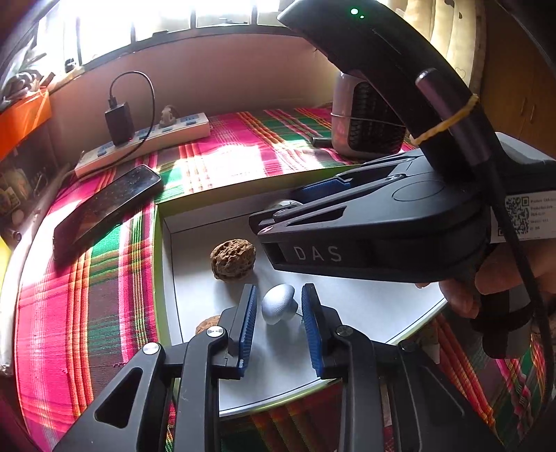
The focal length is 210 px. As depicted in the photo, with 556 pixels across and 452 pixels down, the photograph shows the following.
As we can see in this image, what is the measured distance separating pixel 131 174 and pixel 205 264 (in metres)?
0.180

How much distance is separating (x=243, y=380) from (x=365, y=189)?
117mm

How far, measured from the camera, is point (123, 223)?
177 millimetres

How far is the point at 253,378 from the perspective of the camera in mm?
102

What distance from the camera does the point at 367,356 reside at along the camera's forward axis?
61 millimetres

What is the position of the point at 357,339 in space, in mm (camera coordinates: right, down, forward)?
(30, 39, 71)

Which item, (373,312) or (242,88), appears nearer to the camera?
(373,312)

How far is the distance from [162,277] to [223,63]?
46.9cm

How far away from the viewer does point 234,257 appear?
126 millimetres

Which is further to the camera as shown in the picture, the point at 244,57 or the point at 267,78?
the point at 267,78

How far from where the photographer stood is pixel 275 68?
39.5cm

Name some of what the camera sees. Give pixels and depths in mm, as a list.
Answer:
- charger (120,124): 241 mm
- black phone (104,212): 172 mm
- walnut (231,258): 125 mm

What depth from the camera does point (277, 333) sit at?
0.399ft

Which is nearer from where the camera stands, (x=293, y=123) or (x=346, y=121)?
(x=346, y=121)

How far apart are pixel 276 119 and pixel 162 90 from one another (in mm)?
264

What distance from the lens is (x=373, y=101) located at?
0.681ft

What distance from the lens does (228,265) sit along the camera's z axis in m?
0.125

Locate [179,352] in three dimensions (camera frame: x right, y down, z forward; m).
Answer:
(-0.039, 0.046, 0.069)
